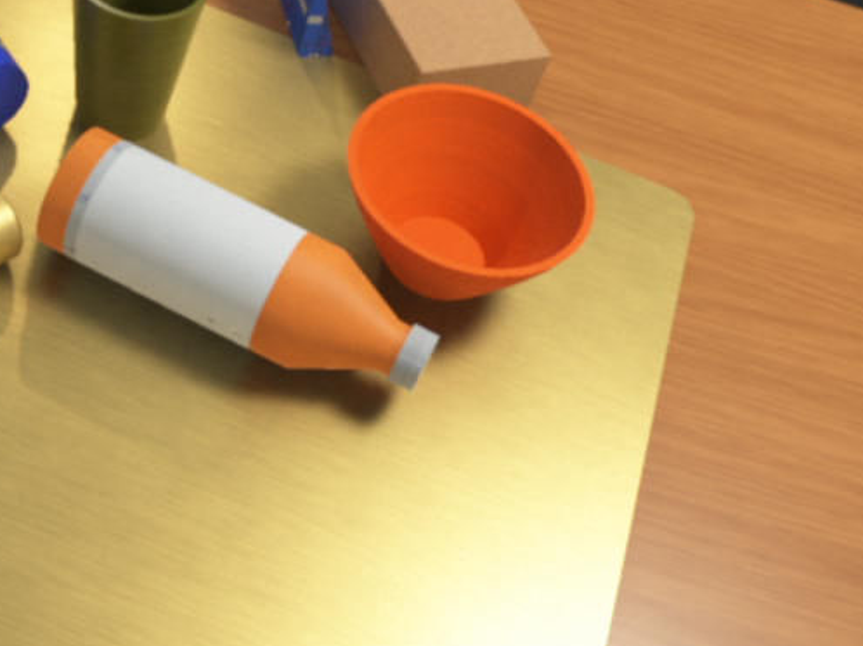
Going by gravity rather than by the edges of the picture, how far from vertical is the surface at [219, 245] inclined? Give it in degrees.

About 63 deg

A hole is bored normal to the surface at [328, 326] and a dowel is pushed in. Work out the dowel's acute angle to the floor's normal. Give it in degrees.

About 54 deg

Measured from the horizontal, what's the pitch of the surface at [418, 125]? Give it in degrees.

About 64 deg

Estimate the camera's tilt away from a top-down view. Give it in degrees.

About 40 deg

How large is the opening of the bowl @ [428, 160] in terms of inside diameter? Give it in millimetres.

About 120mm

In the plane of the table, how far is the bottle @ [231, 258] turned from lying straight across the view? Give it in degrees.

About 22 deg

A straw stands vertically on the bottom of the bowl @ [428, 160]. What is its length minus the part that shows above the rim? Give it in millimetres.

About 64mm

